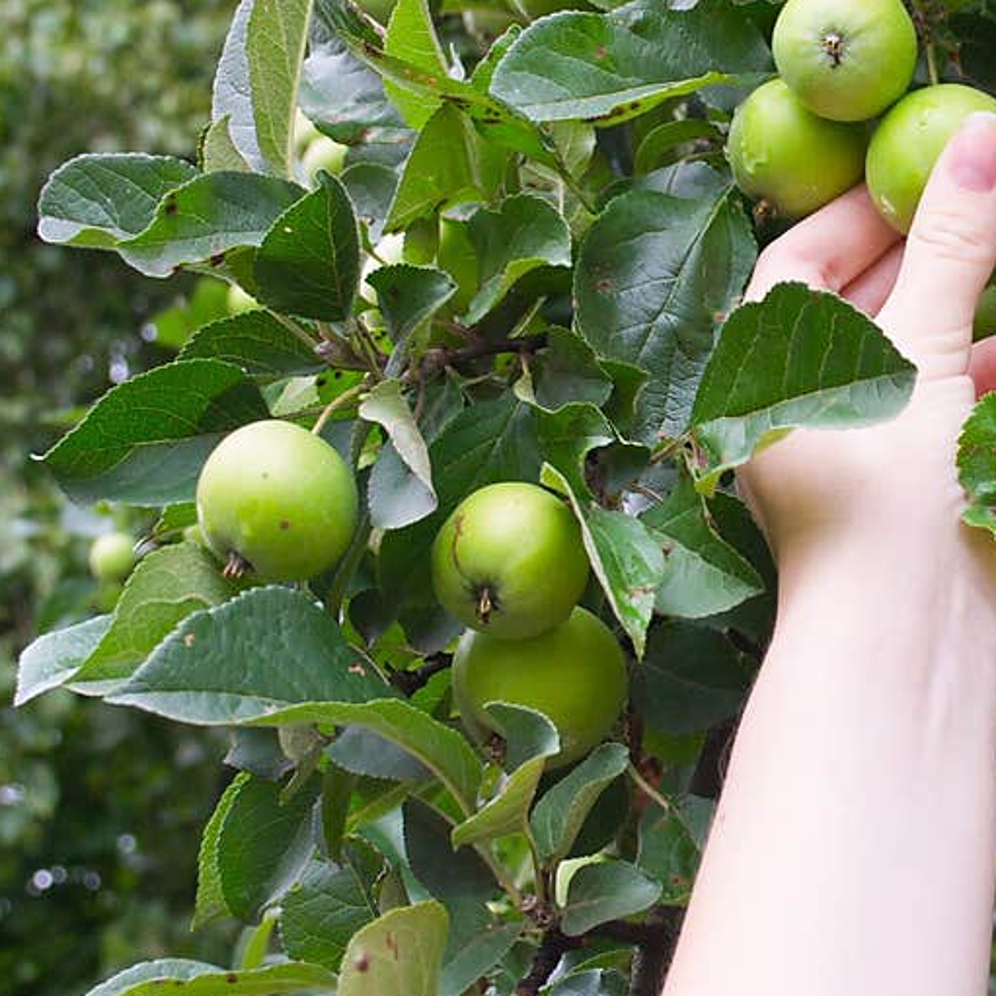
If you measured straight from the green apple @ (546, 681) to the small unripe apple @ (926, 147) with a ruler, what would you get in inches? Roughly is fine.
8 inches
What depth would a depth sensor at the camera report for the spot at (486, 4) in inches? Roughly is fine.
44 inches
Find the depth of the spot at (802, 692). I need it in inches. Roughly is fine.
31 inches
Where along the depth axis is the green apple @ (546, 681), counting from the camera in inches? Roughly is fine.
33 inches
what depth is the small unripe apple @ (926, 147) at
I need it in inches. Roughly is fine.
33 inches
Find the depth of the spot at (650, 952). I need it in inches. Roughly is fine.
35 inches
